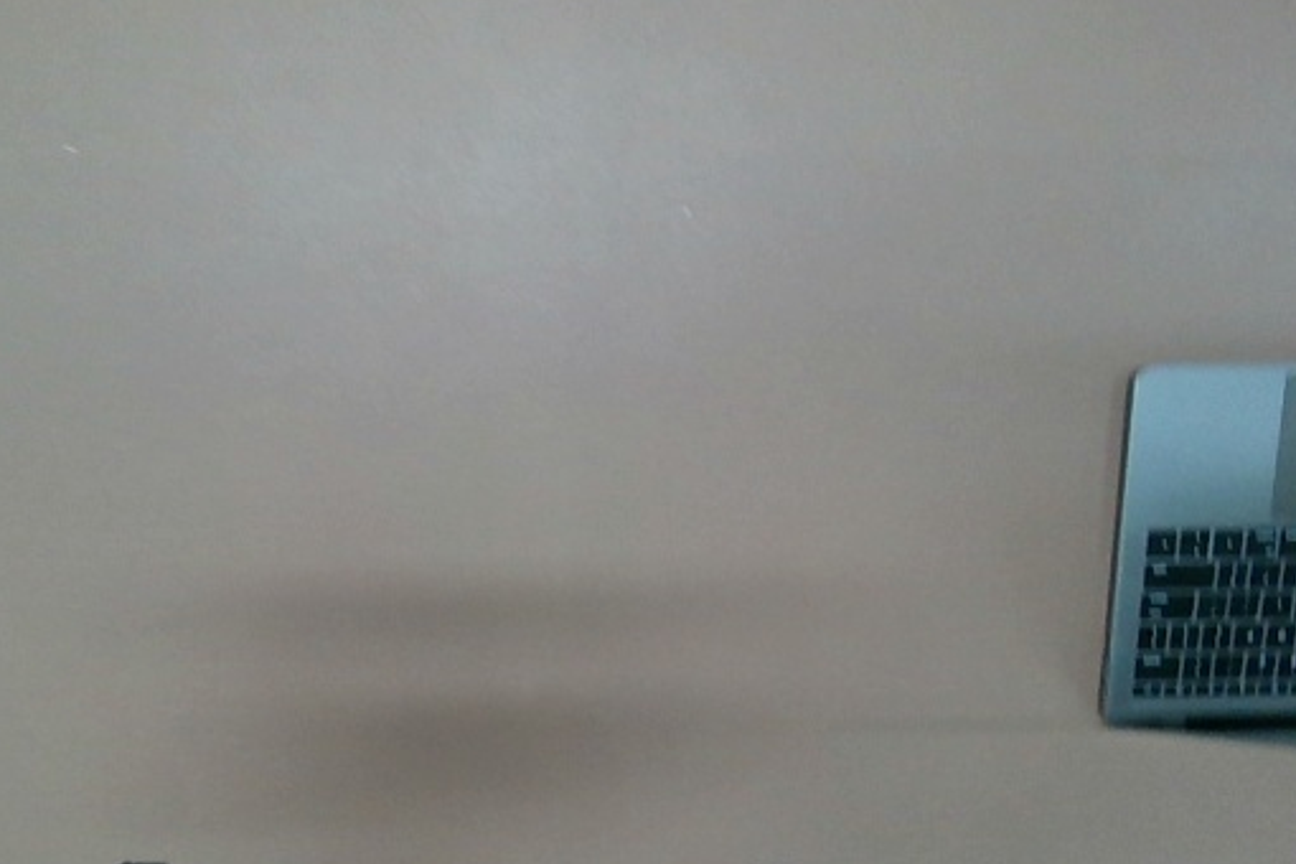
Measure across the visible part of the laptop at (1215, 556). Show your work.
True size ≈ 21.4 cm
Edges: (1215, 364), (1215, 728)
Size in pixels = 728 - 364 = 364 px
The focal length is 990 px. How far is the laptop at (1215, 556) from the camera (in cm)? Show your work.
Distance from the camera = focal length × true size / size in pixels = 990 × 21.4 / 364 = 58.2 cm
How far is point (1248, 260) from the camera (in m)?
0.54
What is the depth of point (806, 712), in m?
0.57
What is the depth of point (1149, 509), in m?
0.55
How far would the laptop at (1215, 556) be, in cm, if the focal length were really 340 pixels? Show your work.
Distance from the camera = focal length × true size / size in pixels = 340 × 21.4 / 364 = 20.0 cm
